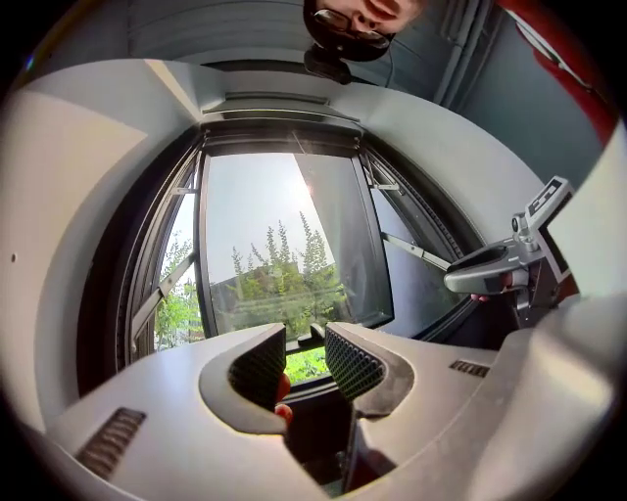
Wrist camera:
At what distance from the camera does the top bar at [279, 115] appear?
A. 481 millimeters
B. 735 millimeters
A.
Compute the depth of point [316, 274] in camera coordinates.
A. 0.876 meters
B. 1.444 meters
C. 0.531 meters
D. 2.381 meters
C.
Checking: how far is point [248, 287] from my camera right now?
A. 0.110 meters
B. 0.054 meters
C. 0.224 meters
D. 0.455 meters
D.
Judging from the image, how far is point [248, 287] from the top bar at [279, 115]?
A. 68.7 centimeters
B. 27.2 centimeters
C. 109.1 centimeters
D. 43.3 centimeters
A.
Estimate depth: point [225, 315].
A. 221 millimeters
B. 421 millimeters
B.
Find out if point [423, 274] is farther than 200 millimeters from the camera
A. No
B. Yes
B.
